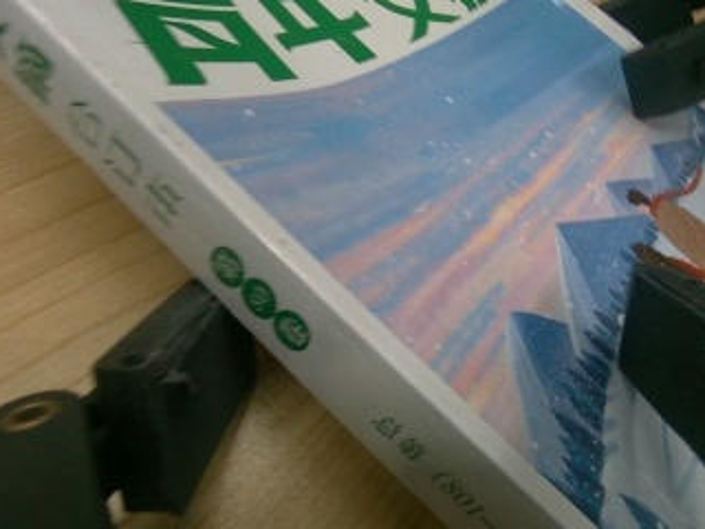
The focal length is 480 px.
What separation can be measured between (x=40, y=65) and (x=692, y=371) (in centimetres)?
11.2

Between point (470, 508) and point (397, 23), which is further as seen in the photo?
point (397, 23)

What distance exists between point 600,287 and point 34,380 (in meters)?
0.116

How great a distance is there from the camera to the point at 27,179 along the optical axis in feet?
0.381

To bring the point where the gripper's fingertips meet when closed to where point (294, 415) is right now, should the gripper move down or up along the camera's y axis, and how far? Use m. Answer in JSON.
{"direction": "down", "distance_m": 0.023}

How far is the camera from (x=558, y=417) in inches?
3.15

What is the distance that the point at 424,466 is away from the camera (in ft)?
0.228

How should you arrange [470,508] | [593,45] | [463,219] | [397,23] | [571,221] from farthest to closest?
1. [593,45]
2. [397,23]
3. [571,221]
4. [463,219]
5. [470,508]

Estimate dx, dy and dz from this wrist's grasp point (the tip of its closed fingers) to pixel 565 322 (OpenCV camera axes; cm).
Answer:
(2.4, 0.4, -2.1)

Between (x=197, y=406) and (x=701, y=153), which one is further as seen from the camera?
(x=701, y=153)

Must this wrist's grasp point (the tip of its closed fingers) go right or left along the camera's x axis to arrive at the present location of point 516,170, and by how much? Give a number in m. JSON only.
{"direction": "right", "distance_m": 0.026}

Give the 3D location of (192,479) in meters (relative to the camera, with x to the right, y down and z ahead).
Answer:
(-0.023, 0.031, 0.070)

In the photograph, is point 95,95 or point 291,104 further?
point 291,104

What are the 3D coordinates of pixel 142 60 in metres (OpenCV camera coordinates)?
(-0.040, -0.039, 0.094)

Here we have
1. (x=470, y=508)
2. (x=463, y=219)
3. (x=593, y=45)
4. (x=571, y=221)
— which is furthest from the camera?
(x=593, y=45)

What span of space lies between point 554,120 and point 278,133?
0.299ft

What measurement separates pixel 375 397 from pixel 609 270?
0.077 metres

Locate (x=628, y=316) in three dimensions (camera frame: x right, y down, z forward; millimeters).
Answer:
(51, 10, 85)

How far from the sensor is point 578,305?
0.311 ft

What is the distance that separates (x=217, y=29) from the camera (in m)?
0.108

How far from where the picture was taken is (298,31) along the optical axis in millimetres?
123

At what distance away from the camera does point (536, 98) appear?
14.7cm

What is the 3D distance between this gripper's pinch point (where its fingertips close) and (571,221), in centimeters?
4.5

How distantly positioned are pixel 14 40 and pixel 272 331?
6.2 centimetres

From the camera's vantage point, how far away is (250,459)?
0.306 feet

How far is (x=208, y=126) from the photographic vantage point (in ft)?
0.300
